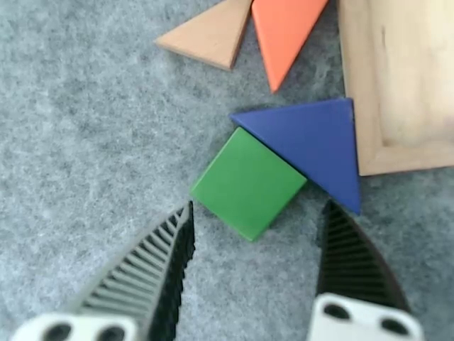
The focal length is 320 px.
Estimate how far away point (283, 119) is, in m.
0.13
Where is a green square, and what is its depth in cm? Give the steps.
Location: (247, 183)
Edge pixels: (221, 219), (273, 152)
Span in pixels = sqrt((273 - 221)^2 + (219 - 152)^2) = 85 px
True span: about 3.6 cm
Depth = focal length * true span / span in pixels = 320 * 3.6 / 85 = 13.6 cm
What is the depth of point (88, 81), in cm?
14.6
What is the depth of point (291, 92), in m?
0.14
